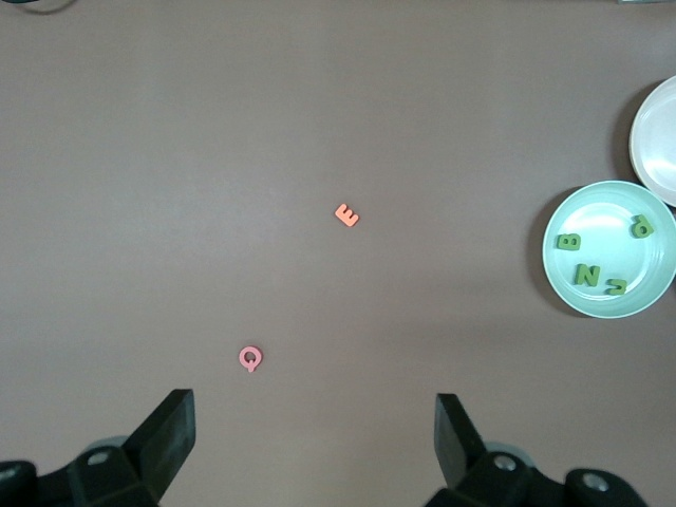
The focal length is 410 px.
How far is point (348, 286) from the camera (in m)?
0.61
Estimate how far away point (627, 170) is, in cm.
60.4
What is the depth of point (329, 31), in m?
0.60
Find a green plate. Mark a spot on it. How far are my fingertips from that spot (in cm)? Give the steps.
Where the fingertips would meet: pixel (315, 412), depth ~ 16.4 cm
Green plate: pixel (608, 247), depth ~ 60.5 cm
Ahead = object depth - fingertip depth = 60.5 - 16.4 = 44.1 cm
Right of the fingertips ~ 40.9 cm
Down from the fingertips ~ -7.8 cm
Distance = sqrt(ahead**2 + right**2 + down**2) = sqrt(44.1**2 + 40.9**2 + (-7.8)**2) = 60.7 cm
